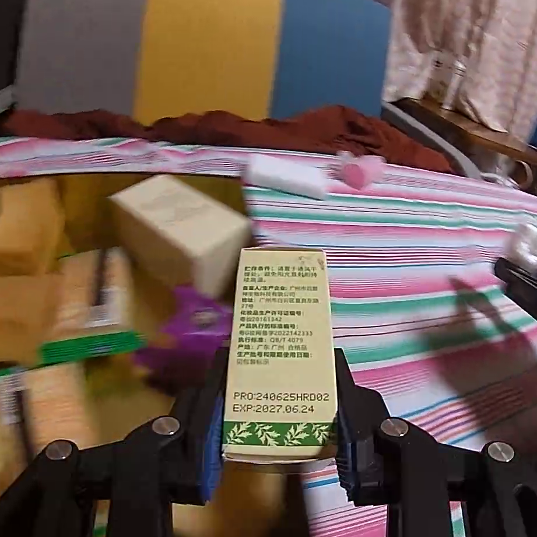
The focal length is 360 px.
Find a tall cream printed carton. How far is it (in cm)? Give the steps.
Location: (280, 352)
Endpoints: (229, 351), (334, 360)
Size in the image = √((334 - 229)² + (360 - 351)²) = 105 px
Actual size ≈ 3.0 cm
Depth = focal length × actual size / size in the image = 360 × 3.0 / 105 = 10.3 cm
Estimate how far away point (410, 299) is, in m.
0.305
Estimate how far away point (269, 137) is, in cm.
52.7
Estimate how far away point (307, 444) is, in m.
0.083
